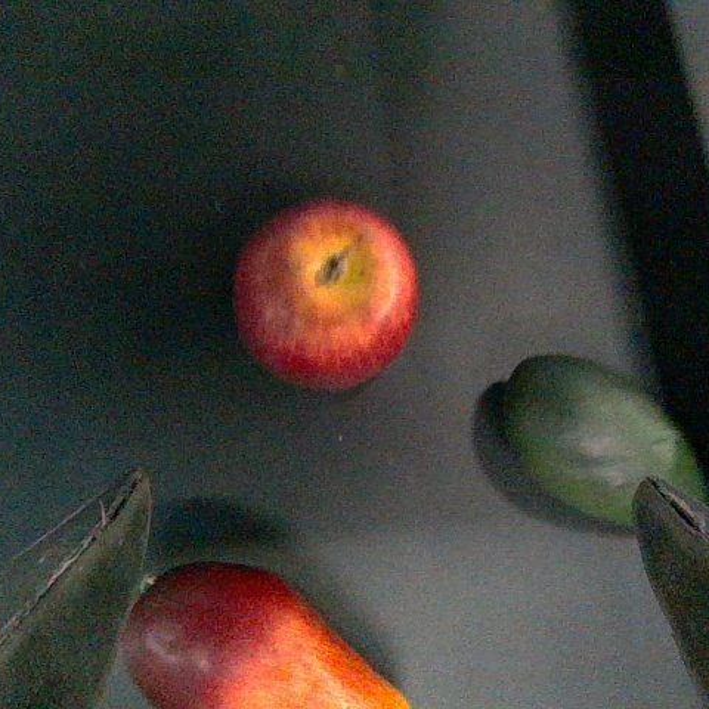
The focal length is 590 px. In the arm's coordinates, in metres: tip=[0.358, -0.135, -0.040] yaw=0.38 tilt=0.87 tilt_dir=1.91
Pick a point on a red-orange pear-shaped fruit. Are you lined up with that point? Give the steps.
Red-orange pear-shaped fruit: pixel (248, 643)
Where the gripper would land if lowered vertically: (336, 543)
Gap right in the picture ≈ -0.033 m
Gap up in the picture ≈ -0.036 m
Picture right, in the arm's axes = (cos(yaw), sin(yaw)) = (cos(0.38), sin(0.38)) = (0.929, 0.371)
Picture up, in the arm's axes = (-sin(yaw), cos(yaw)) = (-0.371, 0.929)
Move = gap right × picture right + gap up × picture up = -0.033 × (0.929, 0.371) + (-0.036) × (-0.371, 0.929) = (-0.017, -0.046) m
New position = tip + move = (0.358, -0.135) + (-0.017, -0.046) = (0.341, -0.181) m
Distance to move = √((-0.017)² + (-0.046)²) = 0.049 m
Lined up (within 0.02 m)? 0.049 ≥ 0.02, so no
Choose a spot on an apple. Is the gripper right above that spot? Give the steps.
Apple: pixel (324, 293)
Where the gripper would land if lowered vertically: (336, 543)
Gap right in the picture ≈ -0.010 m
Gap up in the picture ≈ 0.085 m
Picture right, in the arm's axes = (cos(yaw), sin(yaw)) = (cos(0.38), sin(0.38)) = (0.929, 0.371)
Picture up, in the arm's axes = (-sin(yaw), cos(yaw)) = (-0.371, 0.929)
Move = gap right × picture right + gap up × picture up = -0.010 × (0.929, 0.371) + 0.085 × (-0.371, 0.929) = (-0.041, 0.075) m
New position = tip + move = (0.358, -0.135) + (-0.041, 0.075) = (0.317, -0.060) m
Distance to move = √((-0.041)² + 0.075²) = 0.085 m
Lined up (within 0.02 m)? 0.085 ≥ 0.02, so no
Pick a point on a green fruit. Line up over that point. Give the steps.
Green fruit: pixel (597, 439)
Where the gripper would land if lowered vertically: (336, 543)
Gap right in the picture ≈ 0.100 m
Gap up in the picture ≈ 0.039 m
Picture right, in the arm's axes = (cos(yaw), sin(yaw)) = (cos(0.38), sin(0.38)) = (0.929, 0.371)
Picture up, in the arm's axes = (-sin(yaw), cos(yaw)) = (-0.371, 0.929)
Move = gap right × picture right + gap up × picture up = 0.100 × (0.929, 0.371) + 0.039 × (-0.371, 0.929) = (0.078, 0.073) m
New position = tip + move = (0.358, -0.135) + (0.078, 0.073) = (0.436, -0.062) m
Distance to move = √(0.078² + 0.073²) = 0.107 m
Already lined up (within 0.02 m)? 0.107 ≥ 0.02, so no
